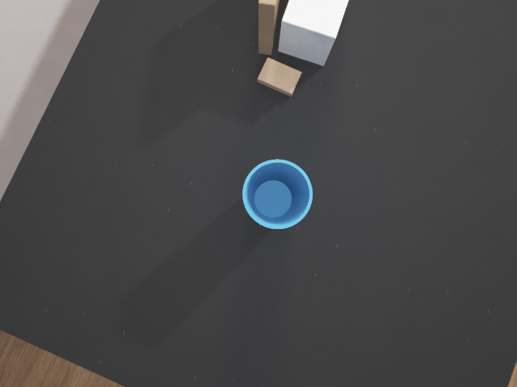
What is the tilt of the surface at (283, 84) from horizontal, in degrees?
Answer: about 1 degree
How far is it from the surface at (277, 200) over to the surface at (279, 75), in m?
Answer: about 0.180 metres
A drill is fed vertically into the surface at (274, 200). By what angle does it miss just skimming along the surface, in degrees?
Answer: about 90 degrees
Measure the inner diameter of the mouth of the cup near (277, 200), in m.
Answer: about 0.069 metres
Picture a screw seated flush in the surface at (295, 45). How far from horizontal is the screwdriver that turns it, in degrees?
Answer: about 0 degrees
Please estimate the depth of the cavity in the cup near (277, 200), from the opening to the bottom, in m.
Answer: about 0.099 metres
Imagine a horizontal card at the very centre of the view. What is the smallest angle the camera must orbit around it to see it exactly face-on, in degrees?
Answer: about 4 degrees
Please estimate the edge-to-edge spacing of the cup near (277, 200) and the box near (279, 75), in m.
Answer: about 0.122 metres
